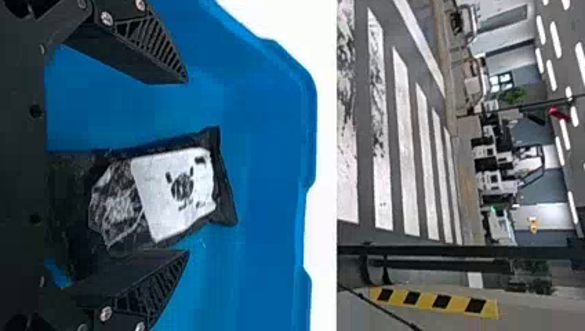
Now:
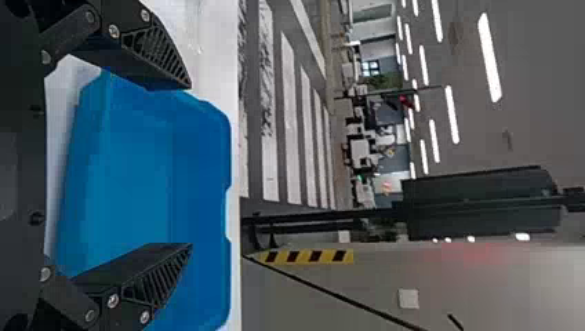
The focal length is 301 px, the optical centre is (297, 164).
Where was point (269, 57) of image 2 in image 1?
[380, 74]
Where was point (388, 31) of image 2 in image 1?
[523, 36]
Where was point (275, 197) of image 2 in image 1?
[389, 226]
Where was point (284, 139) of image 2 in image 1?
[399, 162]
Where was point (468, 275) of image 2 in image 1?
out of view
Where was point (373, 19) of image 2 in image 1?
[502, 27]
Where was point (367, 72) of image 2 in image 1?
[497, 87]
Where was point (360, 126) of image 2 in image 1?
[491, 147]
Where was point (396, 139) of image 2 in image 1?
[544, 163]
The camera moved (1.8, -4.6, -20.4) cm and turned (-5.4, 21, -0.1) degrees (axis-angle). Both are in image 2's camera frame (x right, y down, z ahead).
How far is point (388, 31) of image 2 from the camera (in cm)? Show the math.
Same point in image 1: (523, 36)
Lens distortion: small
Corrected for the turn = (523, 36) rotated by (5.4, -21, 0.1) degrees = (388, 27)
Disparity in y = 27 - 31 = -4 px, too small to triangulate
Depth by eye ~ 879.7 cm
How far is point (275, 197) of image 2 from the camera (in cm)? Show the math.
Same point in image 1: (389, 226)
Lens distortion: small
Corrected for the turn = (389, 226) rotated by (5.4, -21, 0.1) degrees = (275, 195)
Disparity in y = 195 - 197 = -2 px, too small to triangulate
Depth by eye ~ 311.4 cm
